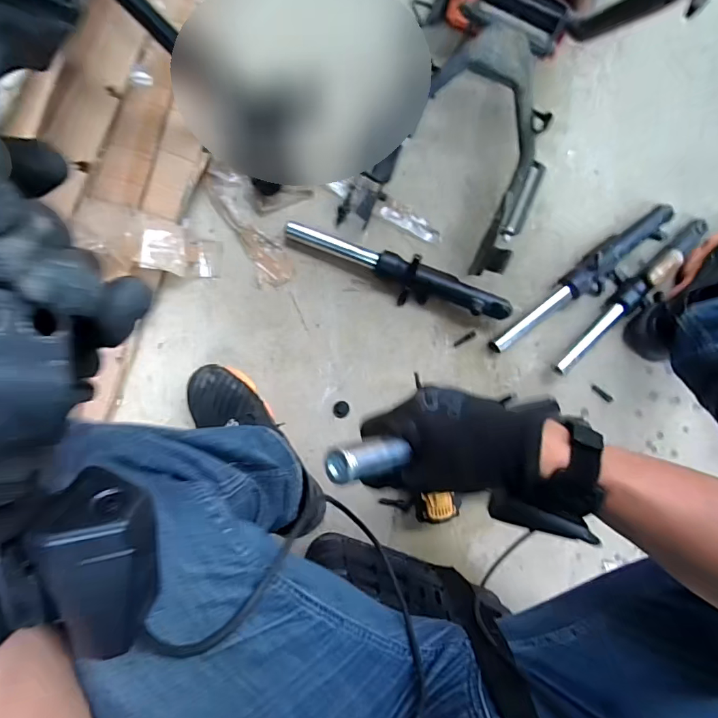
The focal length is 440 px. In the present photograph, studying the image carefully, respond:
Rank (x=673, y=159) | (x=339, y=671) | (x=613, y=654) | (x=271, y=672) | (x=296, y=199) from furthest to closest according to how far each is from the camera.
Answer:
(x=673, y=159)
(x=296, y=199)
(x=613, y=654)
(x=339, y=671)
(x=271, y=672)

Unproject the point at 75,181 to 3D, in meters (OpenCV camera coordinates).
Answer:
(-0.357, -0.224, 0.560)

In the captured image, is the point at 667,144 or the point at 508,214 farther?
the point at 667,144

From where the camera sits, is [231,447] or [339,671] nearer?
[339,671]

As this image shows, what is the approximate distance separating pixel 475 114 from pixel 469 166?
83 millimetres

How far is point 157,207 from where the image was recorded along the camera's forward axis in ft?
2.058

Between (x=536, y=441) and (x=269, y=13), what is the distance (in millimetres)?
768

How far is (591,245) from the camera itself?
0.734 m

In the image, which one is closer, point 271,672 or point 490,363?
point 271,672

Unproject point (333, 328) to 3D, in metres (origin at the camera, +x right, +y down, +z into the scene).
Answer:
(-0.039, -0.046, 0.677)

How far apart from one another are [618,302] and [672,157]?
0.971ft

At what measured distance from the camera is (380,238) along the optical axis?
0.699 m

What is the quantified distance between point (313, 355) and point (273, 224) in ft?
0.678

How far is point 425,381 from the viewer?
679 mm

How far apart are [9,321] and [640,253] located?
849 millimetres

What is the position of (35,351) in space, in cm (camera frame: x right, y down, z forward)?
(-9.1, -0.2, 12.5)

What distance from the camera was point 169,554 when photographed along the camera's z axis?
21.7 centimetres

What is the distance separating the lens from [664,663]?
13.80 inches

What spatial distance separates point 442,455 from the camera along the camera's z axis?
316mm

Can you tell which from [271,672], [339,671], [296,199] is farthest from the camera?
[296,199]

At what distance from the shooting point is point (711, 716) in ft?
1.060

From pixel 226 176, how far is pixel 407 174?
11.07 inches

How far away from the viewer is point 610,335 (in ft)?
2.341
